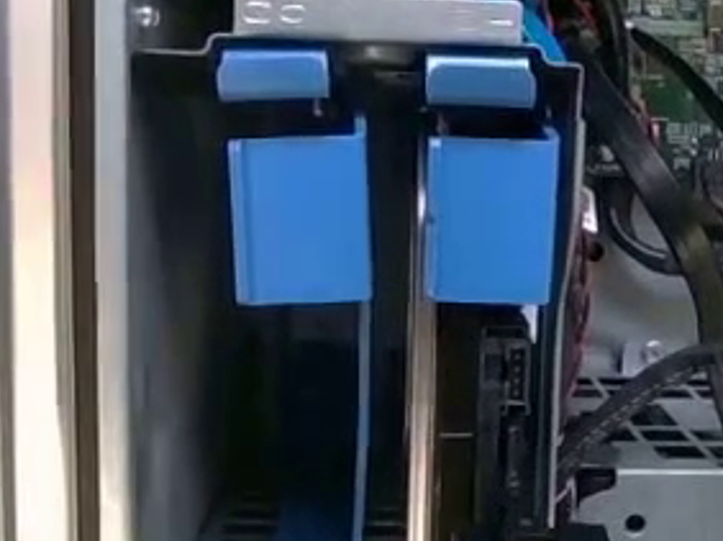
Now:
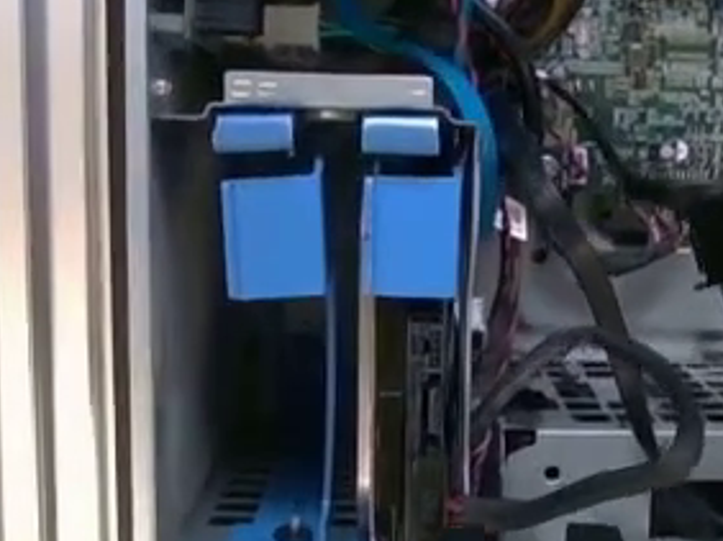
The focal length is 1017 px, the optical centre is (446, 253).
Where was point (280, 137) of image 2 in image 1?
[312, 79]
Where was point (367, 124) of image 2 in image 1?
[433, 64]
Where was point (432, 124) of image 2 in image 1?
[522, 65]
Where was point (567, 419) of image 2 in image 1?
[651, 454]
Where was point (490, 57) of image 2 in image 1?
[562, 1]
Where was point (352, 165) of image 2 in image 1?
[409, 123]
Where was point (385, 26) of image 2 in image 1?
out of view
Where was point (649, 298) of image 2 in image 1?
out of view
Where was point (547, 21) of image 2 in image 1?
out of view
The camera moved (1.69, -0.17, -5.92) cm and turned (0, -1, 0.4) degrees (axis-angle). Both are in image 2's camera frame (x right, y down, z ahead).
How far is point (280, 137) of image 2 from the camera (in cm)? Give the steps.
Same point in image 1: (312, 79)
Lens distortion: small
Without the rotation = (312, 79) rotated by (0, 1, -0.4) degrees = (329, 80)
Parallax in y = 80 - 137 = -57 px
Pixels from centre = 80 - 253 = -173 px
Depth = (focal length × move down - pixels from centre × move ahead) / parallax = (1017 × (-0.17) - (-173) × (-5.92)) / (-57) = (-172.89 - 1024.16) / (-57) = -1197.05 / (-57) = 21.0 cm
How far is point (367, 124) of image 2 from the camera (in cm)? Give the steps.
Same point in image 1: (433, 64)
Lens distortion: small
Without the rotation = (433, 64) rotated by (0, 1, -0.4) degrees = (449, 64)
Parallax in x = 449 - 367 = 82 px
Pixels from centre = 449 - 446 = 3 px
Depth = (focal length × move right - pixels from centre × move ahead) / parallax = (1017 × 1.69 - 3 × (-5.92)) / 82 = (1718.73 - (-17.76)) / 82 = 1736.49 / 82 = 21.2 cm
